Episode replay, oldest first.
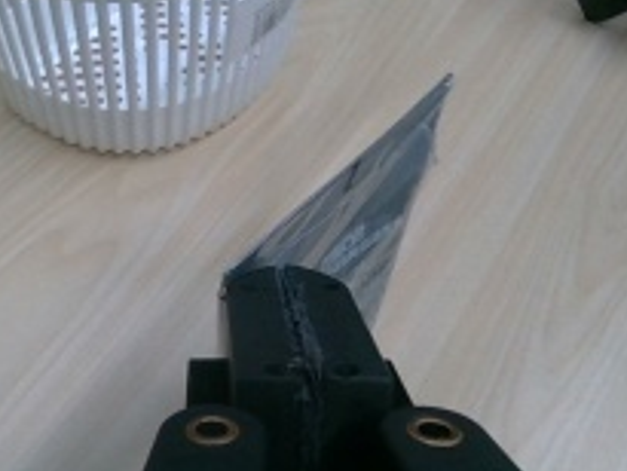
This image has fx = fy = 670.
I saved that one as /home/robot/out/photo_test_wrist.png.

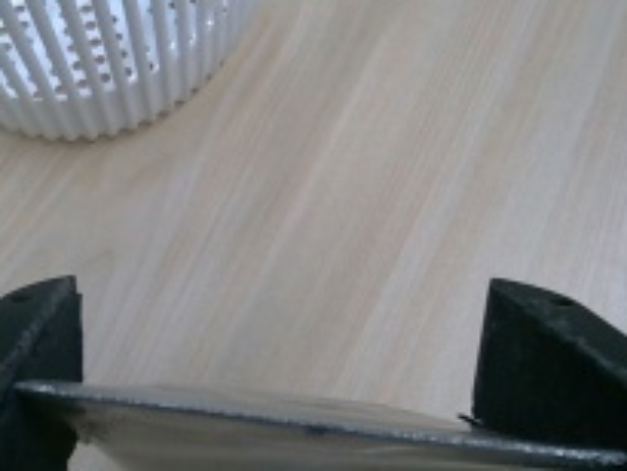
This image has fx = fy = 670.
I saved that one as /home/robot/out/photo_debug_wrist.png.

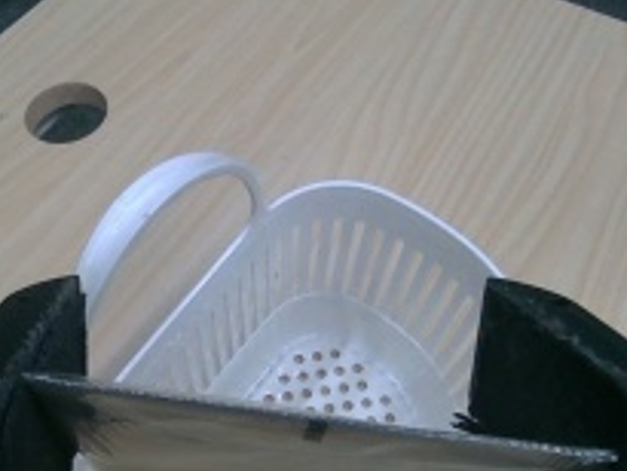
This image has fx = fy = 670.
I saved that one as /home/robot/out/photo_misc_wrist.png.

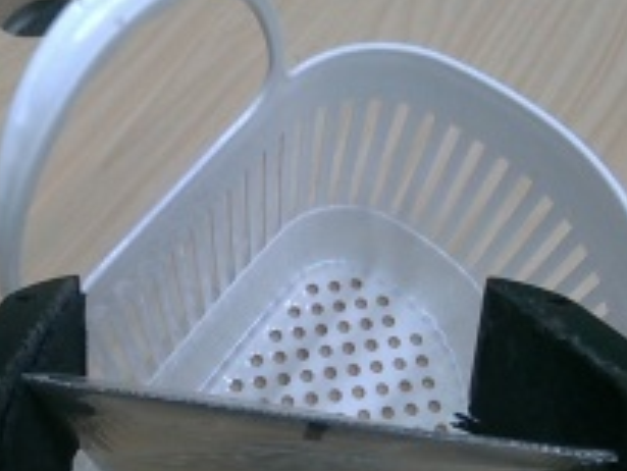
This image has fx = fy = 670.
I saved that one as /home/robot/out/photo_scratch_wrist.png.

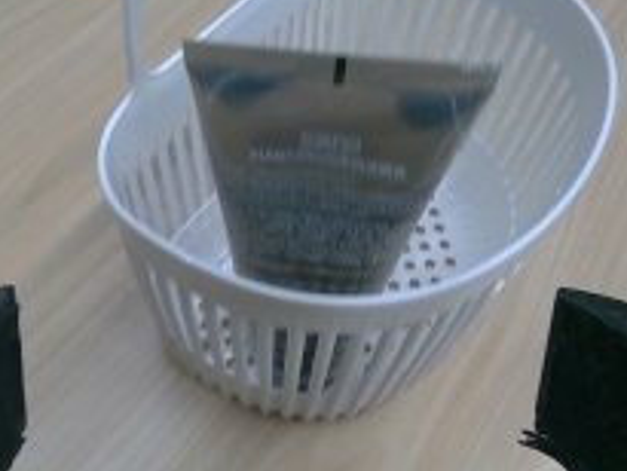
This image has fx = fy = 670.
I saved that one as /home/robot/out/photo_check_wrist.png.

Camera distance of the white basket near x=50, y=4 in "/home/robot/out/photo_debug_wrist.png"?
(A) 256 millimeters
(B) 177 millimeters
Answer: (B)
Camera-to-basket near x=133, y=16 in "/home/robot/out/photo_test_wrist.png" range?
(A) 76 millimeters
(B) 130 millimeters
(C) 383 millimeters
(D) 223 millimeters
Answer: (D)
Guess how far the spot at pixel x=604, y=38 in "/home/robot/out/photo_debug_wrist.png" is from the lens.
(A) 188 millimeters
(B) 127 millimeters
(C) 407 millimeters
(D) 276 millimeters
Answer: (D)
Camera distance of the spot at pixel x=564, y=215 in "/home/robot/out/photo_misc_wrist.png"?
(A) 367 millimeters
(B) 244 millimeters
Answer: (A)
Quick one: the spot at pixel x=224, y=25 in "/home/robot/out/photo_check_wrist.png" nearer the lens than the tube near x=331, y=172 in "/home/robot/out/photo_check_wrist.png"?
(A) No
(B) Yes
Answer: (A)
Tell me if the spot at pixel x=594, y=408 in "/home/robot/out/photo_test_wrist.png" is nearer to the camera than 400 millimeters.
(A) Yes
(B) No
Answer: (A)
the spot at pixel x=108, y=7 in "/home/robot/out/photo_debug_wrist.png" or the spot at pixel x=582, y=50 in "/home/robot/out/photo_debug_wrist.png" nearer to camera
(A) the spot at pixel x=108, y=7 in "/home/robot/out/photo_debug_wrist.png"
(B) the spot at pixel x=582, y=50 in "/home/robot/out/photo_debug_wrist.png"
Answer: (A)
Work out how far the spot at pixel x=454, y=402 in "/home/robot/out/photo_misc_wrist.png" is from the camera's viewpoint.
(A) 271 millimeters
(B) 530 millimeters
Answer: (A)
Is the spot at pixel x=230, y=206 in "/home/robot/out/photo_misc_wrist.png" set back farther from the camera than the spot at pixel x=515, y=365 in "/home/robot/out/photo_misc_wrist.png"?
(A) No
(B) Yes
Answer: (B)
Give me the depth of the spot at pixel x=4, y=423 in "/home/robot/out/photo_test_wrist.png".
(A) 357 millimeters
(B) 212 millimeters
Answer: (B)
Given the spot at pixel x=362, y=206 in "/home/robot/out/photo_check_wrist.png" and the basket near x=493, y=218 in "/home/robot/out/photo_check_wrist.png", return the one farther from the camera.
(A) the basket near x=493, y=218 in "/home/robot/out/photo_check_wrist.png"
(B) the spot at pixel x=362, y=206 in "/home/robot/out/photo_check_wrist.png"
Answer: (A)
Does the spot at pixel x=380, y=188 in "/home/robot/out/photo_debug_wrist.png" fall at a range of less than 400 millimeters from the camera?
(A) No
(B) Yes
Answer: (B)
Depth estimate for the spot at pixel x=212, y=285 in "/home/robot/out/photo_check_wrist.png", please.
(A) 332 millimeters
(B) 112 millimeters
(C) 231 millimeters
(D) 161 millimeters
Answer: (D)
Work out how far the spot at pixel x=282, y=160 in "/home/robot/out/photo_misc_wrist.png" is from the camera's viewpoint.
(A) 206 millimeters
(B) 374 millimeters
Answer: (B)
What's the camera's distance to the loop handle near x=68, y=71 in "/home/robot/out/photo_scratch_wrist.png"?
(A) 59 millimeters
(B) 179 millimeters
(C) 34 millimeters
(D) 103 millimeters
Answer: (D)
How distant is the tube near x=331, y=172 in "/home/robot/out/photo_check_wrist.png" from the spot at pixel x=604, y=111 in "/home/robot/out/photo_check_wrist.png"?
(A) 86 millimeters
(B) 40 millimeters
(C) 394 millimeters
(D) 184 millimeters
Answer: (A)
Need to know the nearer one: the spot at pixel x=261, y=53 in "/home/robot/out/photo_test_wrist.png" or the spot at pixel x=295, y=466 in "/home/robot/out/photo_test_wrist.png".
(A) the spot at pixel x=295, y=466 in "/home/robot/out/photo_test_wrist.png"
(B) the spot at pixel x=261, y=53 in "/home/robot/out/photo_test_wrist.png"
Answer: (A)
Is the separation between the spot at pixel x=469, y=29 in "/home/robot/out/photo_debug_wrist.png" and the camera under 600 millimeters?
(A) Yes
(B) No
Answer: (A)
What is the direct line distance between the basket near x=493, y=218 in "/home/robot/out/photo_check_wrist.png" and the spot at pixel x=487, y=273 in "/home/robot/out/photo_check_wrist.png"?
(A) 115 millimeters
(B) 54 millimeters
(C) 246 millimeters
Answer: (A)
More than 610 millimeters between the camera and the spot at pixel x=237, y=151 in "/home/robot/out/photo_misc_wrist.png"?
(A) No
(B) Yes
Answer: (A)
